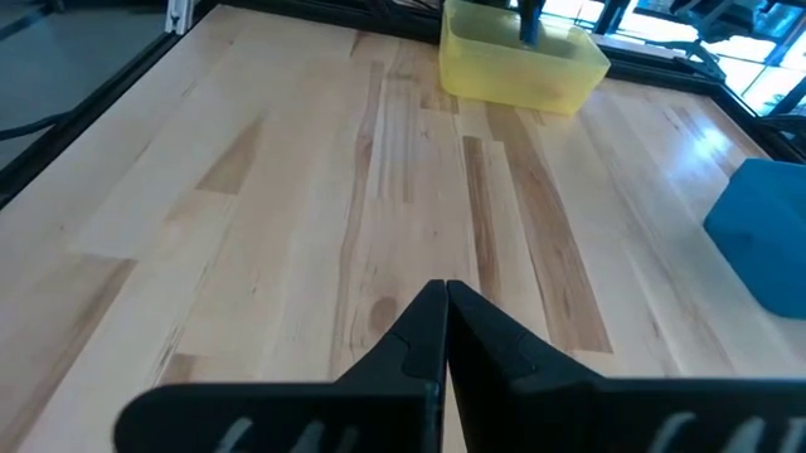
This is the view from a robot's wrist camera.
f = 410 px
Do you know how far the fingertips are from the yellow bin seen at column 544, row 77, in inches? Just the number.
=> 16.1
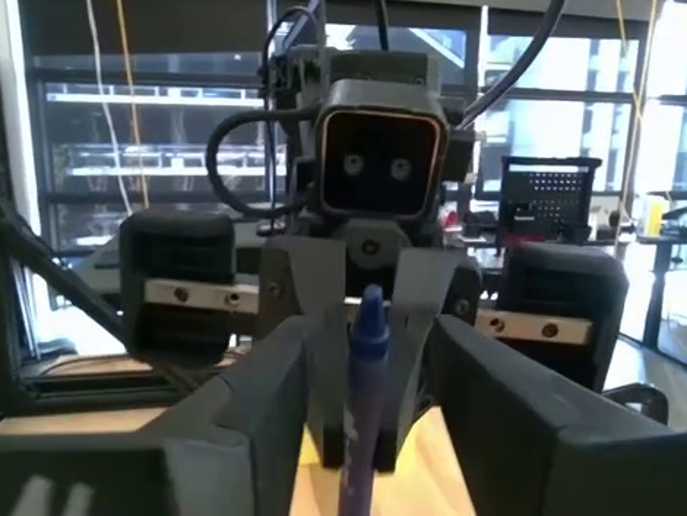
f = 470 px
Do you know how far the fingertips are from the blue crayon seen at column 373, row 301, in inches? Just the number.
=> 0.3
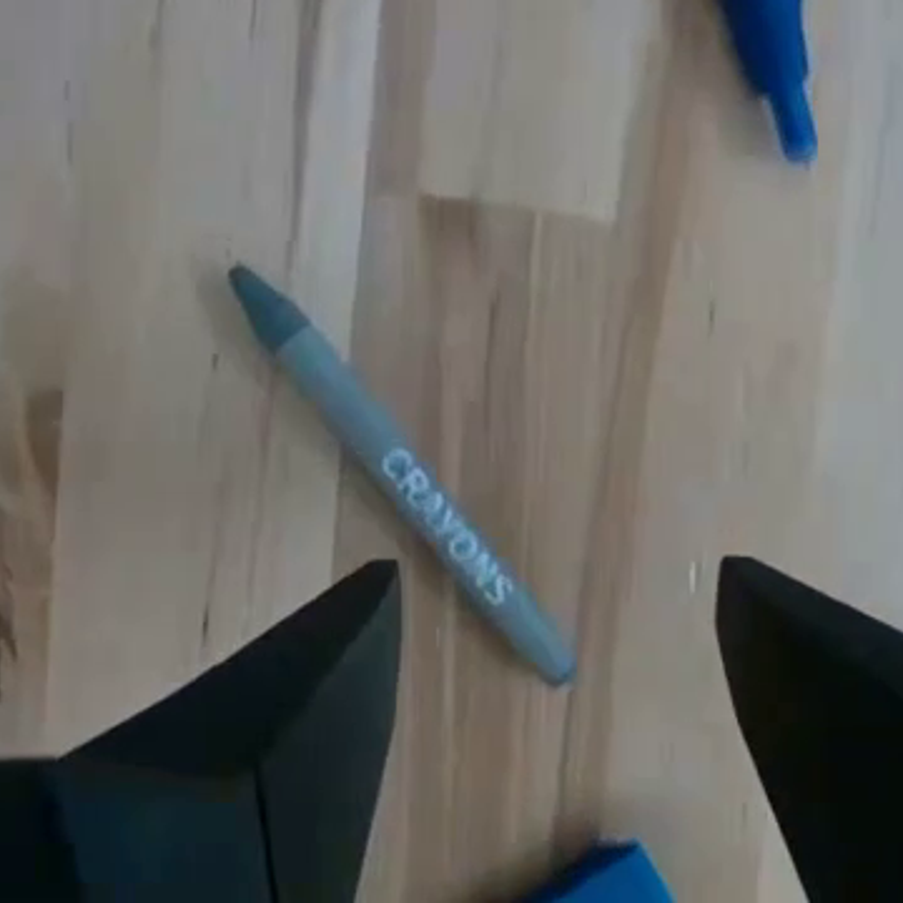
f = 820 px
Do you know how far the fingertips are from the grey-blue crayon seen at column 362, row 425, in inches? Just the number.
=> 1.8
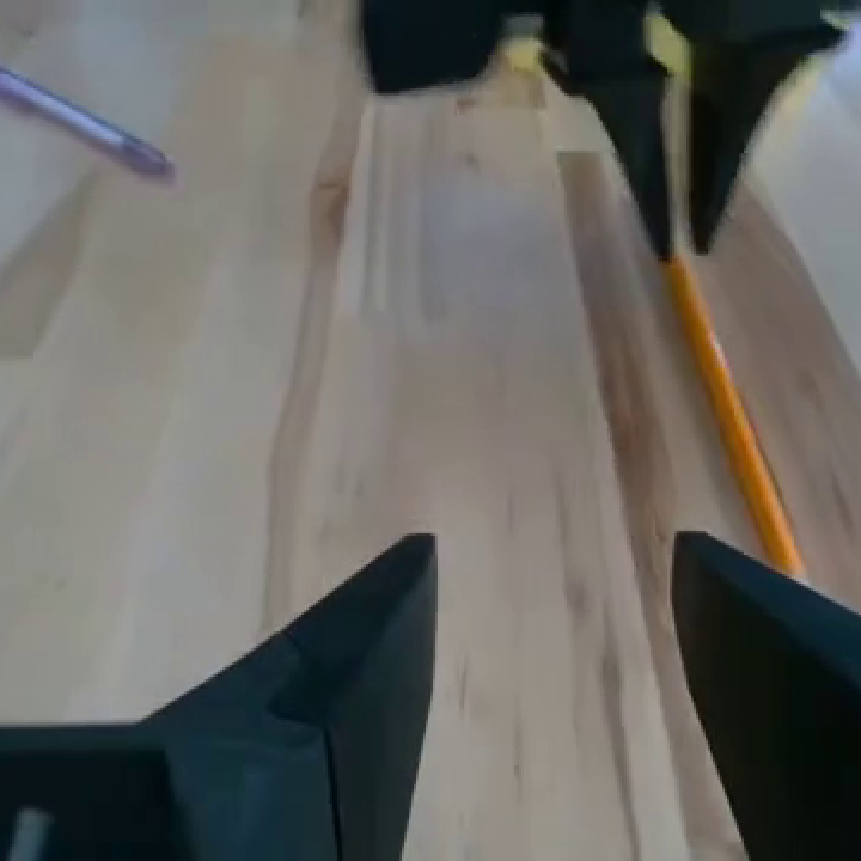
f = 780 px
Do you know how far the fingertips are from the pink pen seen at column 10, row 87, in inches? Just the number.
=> 14.9
